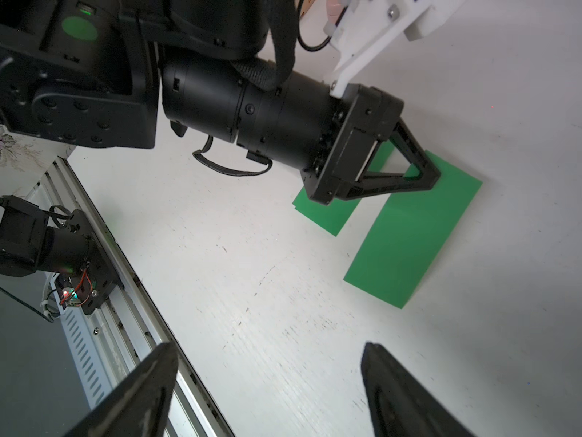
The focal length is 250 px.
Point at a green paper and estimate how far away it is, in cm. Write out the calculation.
Pixel: (412, 234)
Edge pixels: (380, 210), (441, 249)
Size in pixels = sqrt((441 - 380)^2 + (249 - 210)^2) = 72 px
True size: about 6.0 cm
Depth = focal length * true size / size in pixels = 250 * 6.0 / 72 = 20.8 cm
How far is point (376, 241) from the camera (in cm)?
21.8
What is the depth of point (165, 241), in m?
0.364
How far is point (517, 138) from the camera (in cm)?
22.9
